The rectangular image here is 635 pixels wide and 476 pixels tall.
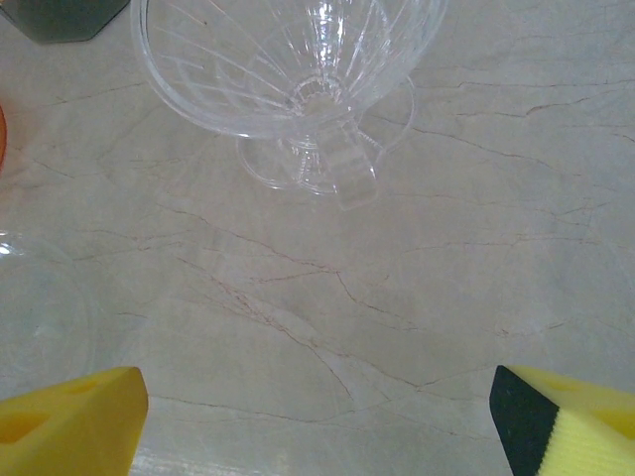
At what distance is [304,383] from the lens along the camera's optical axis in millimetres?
180

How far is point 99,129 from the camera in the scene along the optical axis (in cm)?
22.7

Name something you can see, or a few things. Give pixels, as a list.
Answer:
- clear cone dripper (298, 59)

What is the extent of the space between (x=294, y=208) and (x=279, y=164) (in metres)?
0.025

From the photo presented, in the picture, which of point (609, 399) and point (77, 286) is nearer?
point (609, 399)

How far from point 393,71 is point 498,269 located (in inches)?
4.09

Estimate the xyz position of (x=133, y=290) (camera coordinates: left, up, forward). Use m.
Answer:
(0.094, -0.027, 0.204)

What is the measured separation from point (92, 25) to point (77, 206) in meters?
0.116

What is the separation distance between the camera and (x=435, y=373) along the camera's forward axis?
0.171 meters

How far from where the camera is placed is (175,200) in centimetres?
21.0

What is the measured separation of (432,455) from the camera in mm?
165

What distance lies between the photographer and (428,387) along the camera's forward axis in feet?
0.560

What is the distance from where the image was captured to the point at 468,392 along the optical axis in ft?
0.549

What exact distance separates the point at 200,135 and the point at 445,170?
0.131 metres

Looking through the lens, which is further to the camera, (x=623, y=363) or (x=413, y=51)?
(x=623, y=363)

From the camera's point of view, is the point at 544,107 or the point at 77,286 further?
the point at 77,286

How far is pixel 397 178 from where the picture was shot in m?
0.191

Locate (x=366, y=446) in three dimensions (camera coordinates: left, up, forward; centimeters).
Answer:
(-2.4, -9.1, 17.0)
